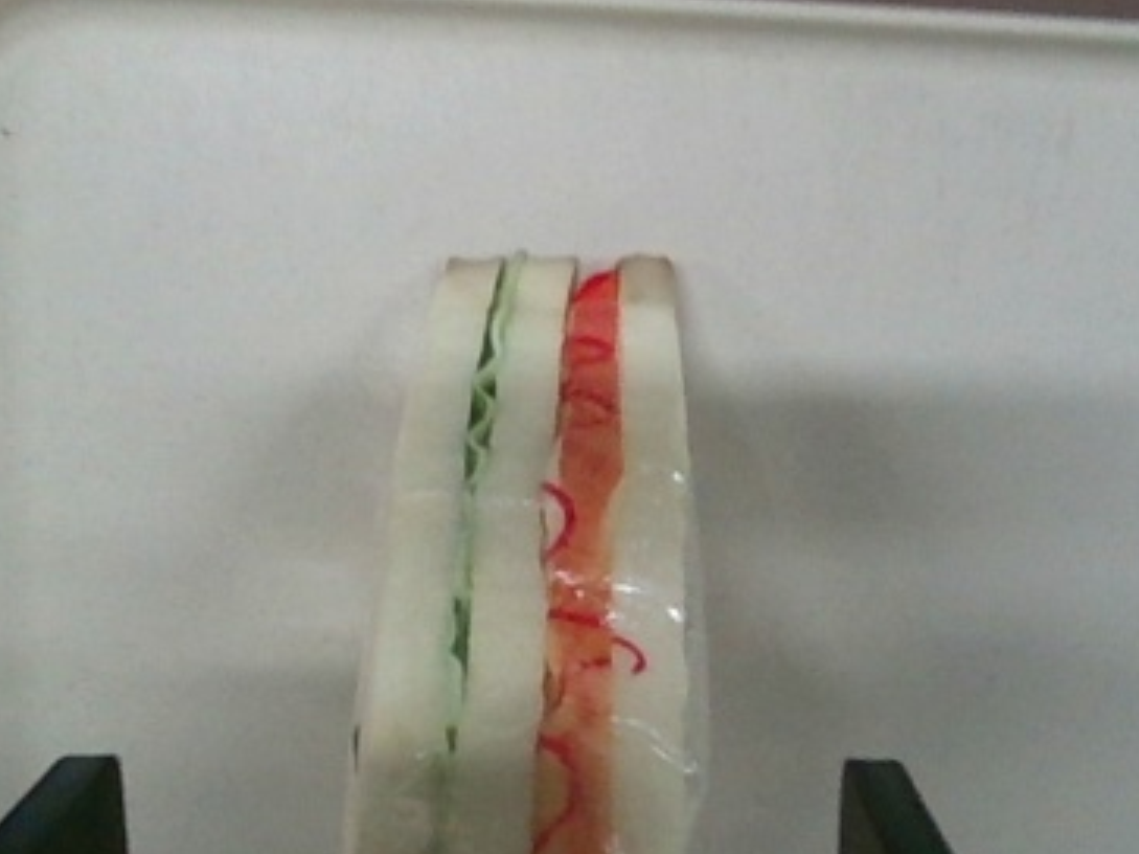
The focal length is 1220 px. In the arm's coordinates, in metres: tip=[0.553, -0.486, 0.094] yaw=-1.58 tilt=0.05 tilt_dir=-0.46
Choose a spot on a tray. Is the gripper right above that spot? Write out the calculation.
Tray: pixel (1134, 356)
Spot straight below the gripper: (493, 765)
Gap right in the picture ≈ 0.130 m
Gap up in the picture ≈ 0.045 m
Picture right, in the arm's axes = (cos(yaw), sin(yaw)) = (cos(-1.58), sin(-1.58)) = (-0.009, -1.000)
Picture up, in the arm's axes = (-sin(yaw), cos(yaw)) = (1.000, -0.009)
Move = gap right · picture right + gap up · picture up = 0.130 · (-0.009, -1.000) + 0.045 · (1.000, -0.009) = (0.044, -0.130) m
Target = tip + move = (0.553, -0.486) + (0.044, -0.130) = (0.597, -0.616) m
Length of the move = √(0.044² + (-0.130)²) = 0.137 m
Lined up (within 0.02 m)? 0.137 ≥ 0.02, so no
